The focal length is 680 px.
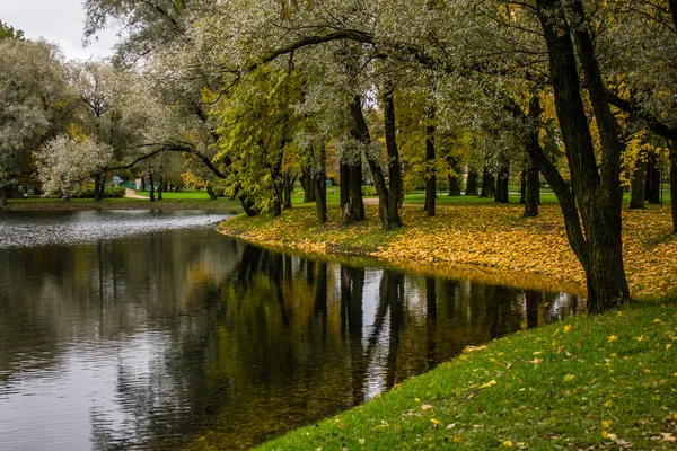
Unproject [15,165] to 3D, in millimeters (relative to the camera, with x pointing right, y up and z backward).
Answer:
(-30673, 5728, -64125)

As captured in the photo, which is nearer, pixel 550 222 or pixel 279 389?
pixel 279 389

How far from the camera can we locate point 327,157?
38.3m

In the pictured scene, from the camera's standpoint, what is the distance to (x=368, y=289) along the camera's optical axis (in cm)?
2017

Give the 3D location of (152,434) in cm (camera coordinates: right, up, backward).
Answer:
(-254, -286, -923)

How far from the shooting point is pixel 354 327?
1536 centimetres

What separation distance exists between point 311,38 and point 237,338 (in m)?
6.72

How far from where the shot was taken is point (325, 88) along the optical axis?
2094 cm

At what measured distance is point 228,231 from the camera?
42250mm

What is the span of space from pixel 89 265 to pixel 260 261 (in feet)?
22.4

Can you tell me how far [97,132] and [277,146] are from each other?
41.4 metres

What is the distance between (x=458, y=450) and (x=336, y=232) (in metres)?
26.1

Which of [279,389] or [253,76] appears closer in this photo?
[279,389]

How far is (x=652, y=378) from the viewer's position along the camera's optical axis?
7.88 metres

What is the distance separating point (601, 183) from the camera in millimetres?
12180

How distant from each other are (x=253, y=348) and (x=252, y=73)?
7.75 meters

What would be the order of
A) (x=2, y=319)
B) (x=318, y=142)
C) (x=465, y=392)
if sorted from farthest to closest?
(x=318, y=142) > (x=2, y=319) > (x=465, y=392)

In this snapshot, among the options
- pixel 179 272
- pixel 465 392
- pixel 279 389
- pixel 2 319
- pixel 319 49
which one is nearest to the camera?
pixel 465 392

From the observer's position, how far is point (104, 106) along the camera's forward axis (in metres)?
71.1

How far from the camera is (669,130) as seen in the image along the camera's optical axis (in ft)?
41.8

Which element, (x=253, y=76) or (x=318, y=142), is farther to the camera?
(x=318, y=142)

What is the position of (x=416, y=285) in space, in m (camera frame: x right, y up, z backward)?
(2.36, -1.81, -20.31)

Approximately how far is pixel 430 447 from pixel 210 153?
39.2 metres
